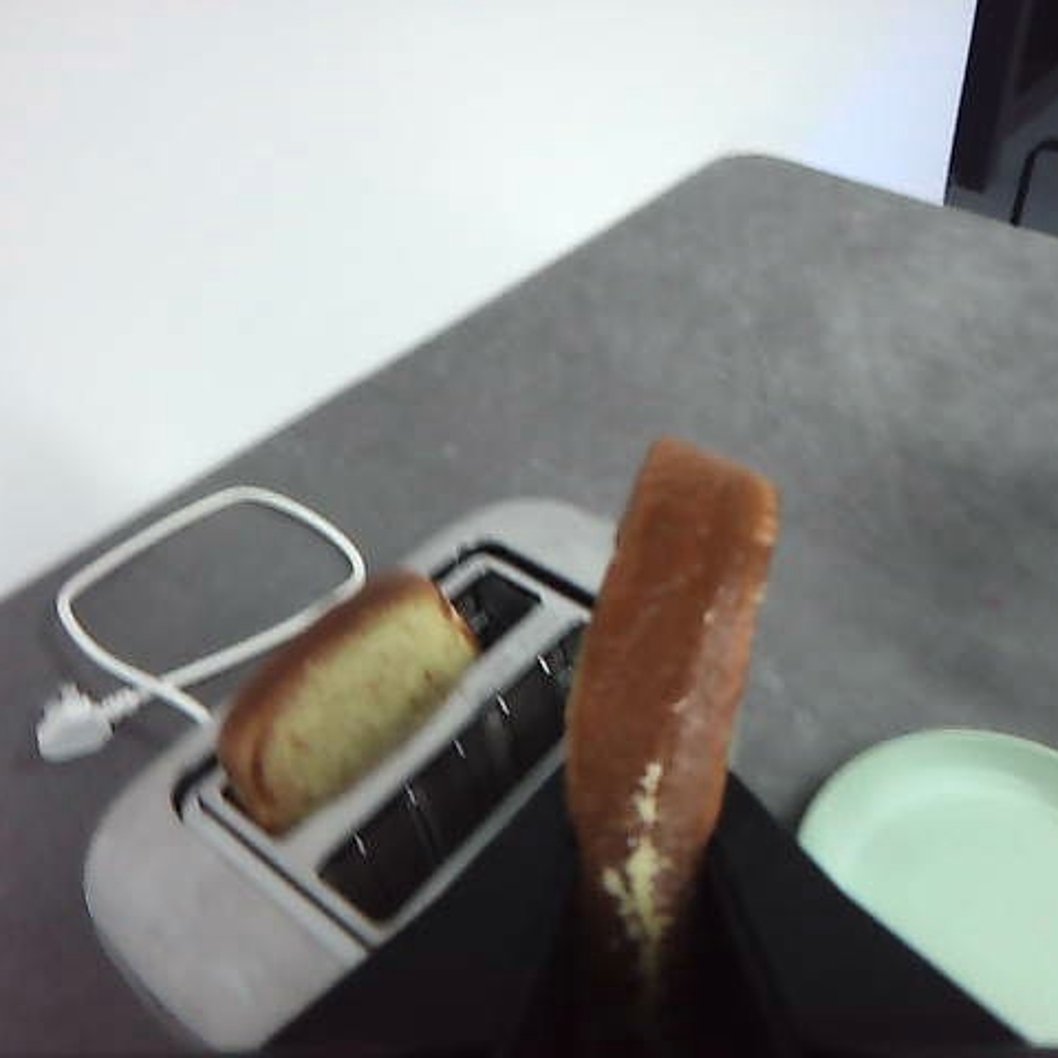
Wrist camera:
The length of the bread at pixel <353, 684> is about 100 millimetres.
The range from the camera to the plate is 530 millimetres.
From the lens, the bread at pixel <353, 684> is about 372 millimetres away.
